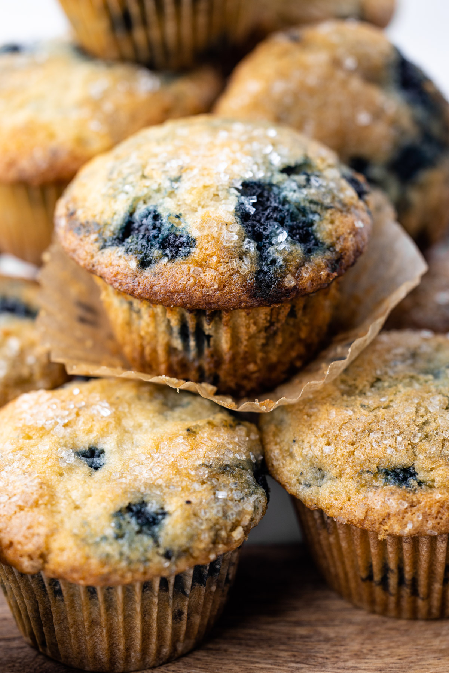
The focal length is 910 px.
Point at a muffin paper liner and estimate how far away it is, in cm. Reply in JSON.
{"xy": [350, 338], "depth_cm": 22.3}
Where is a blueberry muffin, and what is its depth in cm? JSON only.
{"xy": [217, 248], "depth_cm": 19.1}
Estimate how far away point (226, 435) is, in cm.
20.1
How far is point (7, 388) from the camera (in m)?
0.23
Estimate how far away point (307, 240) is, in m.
0.20
